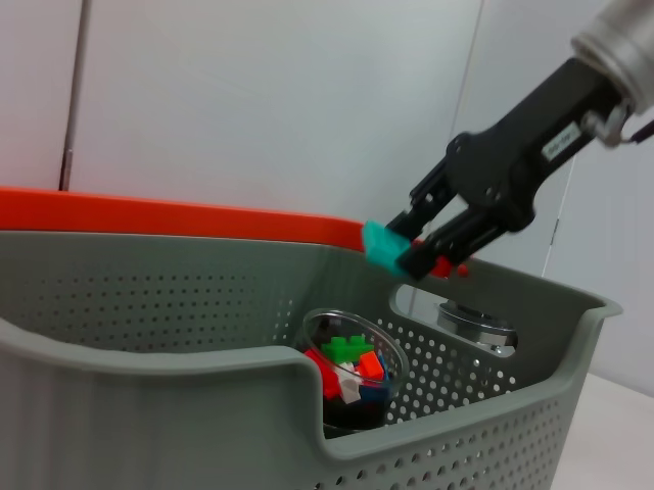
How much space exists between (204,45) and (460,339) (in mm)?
283

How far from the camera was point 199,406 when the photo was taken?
165mm

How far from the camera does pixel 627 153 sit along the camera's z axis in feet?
2.94

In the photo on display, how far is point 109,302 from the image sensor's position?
412 mm

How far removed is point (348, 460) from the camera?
207mm

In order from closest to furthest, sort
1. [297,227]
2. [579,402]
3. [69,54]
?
[69,54]
[297,227]
[579,402]

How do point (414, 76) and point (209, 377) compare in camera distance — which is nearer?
point (209, 377)

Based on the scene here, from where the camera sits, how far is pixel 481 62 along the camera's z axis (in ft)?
2.19

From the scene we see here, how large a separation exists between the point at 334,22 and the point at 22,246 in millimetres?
296

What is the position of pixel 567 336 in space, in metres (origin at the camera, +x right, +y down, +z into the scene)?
(0.159, 0.056, 0.403)

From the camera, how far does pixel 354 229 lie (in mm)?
528

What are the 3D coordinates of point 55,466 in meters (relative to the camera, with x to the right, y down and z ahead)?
(-0.066, 0.054, 0.156)

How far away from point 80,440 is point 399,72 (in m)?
0.49

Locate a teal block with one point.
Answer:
(383, 247)

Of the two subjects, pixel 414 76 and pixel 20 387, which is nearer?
pixel 20 387

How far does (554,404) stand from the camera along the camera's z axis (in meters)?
0.34

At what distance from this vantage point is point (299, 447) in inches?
7.68

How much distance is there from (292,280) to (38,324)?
201 millimetres
